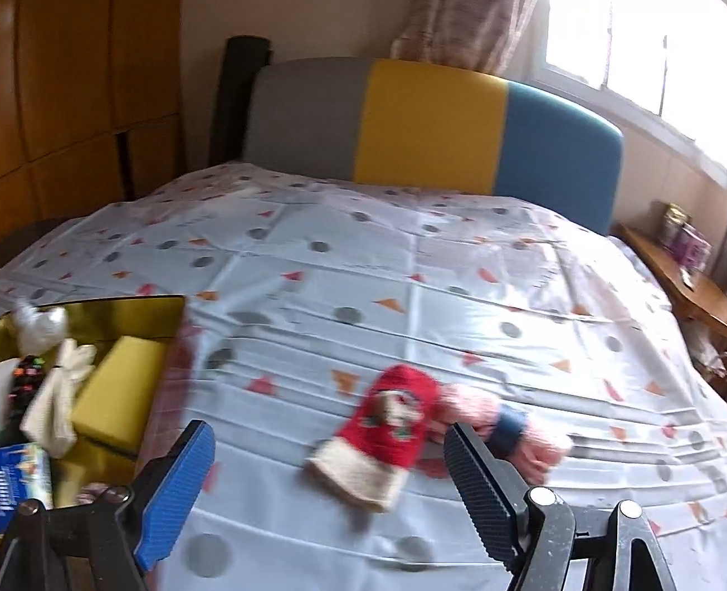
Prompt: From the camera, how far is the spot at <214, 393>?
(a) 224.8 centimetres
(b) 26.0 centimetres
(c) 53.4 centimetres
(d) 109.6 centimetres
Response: b

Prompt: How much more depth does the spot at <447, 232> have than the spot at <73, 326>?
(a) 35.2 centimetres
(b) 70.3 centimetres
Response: a

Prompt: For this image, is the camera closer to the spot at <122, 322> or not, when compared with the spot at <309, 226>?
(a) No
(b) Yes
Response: b

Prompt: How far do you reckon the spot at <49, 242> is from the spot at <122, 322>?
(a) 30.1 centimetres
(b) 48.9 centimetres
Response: b

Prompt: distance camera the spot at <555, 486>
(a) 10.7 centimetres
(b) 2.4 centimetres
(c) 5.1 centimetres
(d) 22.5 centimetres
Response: d

